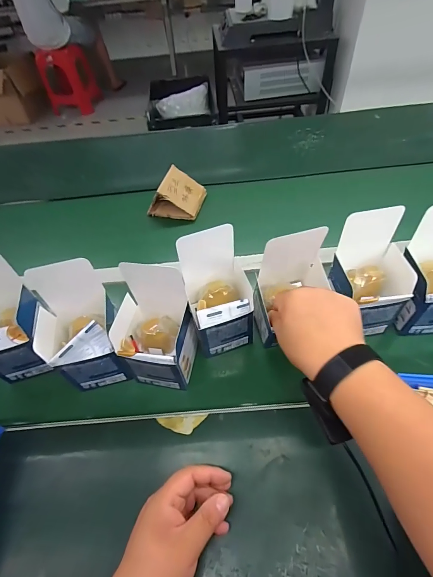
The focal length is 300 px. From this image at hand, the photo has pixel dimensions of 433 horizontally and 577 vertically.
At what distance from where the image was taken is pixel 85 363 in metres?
0.398

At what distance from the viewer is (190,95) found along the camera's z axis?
7.795 feet

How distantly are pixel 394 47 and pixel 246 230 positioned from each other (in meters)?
1.649

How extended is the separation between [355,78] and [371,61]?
10.1 cm

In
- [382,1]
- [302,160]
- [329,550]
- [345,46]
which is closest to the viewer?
[329,550]

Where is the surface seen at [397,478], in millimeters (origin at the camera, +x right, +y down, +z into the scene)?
(141, 147, 235)

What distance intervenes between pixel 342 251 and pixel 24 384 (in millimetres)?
526

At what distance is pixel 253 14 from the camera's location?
5.775 ft

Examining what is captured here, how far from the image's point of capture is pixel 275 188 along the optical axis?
2.902 ft

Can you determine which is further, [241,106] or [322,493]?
[241,106]

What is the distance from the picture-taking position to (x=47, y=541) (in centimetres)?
37.6

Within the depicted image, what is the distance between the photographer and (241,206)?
0.895 m

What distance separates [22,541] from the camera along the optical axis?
371 millimetres

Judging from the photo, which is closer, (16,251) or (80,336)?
(80,336)

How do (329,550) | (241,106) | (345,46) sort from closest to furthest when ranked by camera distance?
(329,550)
(345,46)
(241,106)

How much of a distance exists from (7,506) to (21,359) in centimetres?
18.2

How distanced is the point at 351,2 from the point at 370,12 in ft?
0.494

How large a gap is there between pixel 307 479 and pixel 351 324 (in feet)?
0.674

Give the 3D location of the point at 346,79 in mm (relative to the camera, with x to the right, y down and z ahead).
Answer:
(762, -1221, 1766)

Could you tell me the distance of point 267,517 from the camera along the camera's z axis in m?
0.351

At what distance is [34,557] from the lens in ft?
1.207

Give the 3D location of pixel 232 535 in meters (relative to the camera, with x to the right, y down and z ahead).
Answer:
(0.018, 0.282, 0.345)
